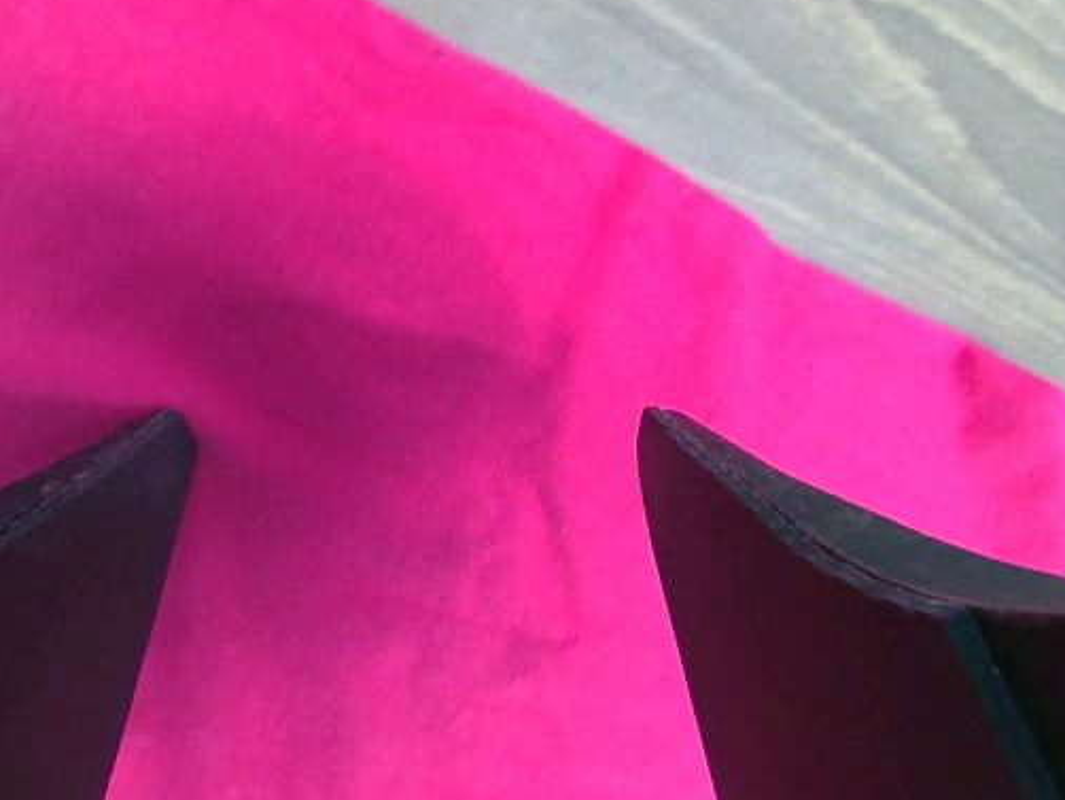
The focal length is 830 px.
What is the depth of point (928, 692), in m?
0.06
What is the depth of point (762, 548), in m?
0.09
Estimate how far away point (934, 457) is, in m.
0.22
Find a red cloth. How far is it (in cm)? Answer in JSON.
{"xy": [107, 164], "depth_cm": 13.8}
